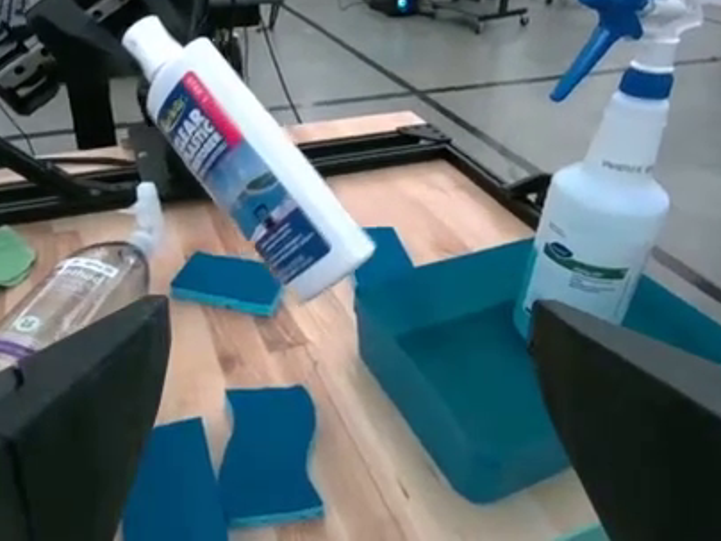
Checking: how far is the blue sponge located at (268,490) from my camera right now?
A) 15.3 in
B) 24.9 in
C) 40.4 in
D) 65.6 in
A)
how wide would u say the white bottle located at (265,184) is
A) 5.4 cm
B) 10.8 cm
A)
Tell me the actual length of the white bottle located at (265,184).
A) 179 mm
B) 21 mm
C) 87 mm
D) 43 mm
A)
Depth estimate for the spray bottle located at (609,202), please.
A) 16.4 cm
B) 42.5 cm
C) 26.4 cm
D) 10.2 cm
B)
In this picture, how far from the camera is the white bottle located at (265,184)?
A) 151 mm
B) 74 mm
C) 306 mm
C)
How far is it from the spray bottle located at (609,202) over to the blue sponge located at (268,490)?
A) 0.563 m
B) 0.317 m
B)
